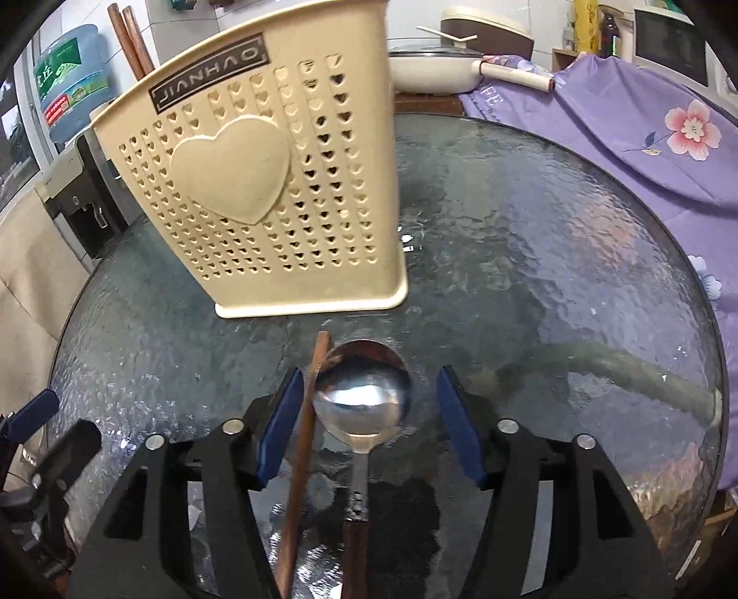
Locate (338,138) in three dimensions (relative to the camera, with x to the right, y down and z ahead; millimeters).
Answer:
(-11, -57, 91)

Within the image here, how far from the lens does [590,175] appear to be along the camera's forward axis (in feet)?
0.854

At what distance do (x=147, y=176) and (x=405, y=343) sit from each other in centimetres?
16.0

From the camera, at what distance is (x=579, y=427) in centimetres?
10.4

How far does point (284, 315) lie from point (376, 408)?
96mm

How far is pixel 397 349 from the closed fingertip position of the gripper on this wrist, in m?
0.028

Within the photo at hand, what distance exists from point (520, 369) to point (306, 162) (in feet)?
0.465

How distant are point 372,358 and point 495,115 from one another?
0.669 meters

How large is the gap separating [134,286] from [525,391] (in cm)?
36.1

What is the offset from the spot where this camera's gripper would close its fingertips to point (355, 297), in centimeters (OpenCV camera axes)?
(-0.9, -3.6, 3.8)

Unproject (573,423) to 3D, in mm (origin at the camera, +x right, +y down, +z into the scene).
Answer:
(104, 64, 106)

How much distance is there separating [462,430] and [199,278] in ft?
0.539

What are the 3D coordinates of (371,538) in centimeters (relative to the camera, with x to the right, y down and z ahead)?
(0.1, 10.4, 8.9)

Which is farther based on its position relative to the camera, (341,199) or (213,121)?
(341,199)

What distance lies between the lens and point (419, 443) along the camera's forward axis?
117 millimetres

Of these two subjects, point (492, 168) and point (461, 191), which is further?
point (492, 168)

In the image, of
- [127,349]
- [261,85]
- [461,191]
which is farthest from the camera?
[461,191]

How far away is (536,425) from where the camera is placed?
11.1cm

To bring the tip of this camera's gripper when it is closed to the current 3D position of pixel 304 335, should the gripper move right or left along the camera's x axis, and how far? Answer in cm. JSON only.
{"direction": "left", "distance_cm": 3.9}

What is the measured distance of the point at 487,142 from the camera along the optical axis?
1.093 ft

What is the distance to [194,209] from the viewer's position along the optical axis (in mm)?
113

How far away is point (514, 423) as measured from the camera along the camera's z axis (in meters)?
0.074

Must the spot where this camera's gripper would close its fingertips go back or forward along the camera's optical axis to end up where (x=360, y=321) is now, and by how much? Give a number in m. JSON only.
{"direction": "forward", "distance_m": 0.037}

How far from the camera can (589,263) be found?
0.559 feet

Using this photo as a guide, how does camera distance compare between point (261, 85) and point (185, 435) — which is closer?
point (261, 85)

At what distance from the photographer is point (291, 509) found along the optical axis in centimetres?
9.5

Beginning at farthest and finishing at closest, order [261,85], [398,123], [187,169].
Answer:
1. [398,123]
2. [187,169]
3. [261,85]
